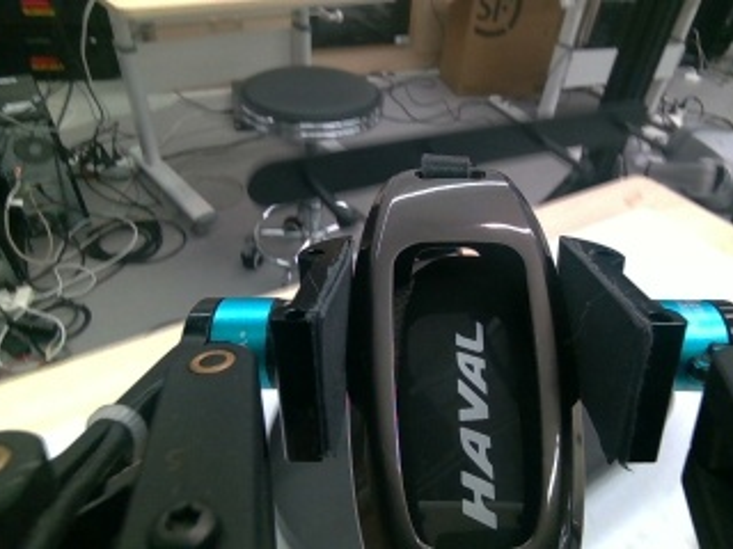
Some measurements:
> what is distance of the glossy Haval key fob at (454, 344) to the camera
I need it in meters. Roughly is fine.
Around 0.09 meters
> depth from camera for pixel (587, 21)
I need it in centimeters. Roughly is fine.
Around 202 centimeters
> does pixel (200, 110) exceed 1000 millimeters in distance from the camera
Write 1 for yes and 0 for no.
1
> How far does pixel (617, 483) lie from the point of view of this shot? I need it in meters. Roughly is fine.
Around 0.31 meters
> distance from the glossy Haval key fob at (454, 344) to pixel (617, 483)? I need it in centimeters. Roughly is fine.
Around 29 centimeters
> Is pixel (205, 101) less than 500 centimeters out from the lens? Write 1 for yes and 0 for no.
1
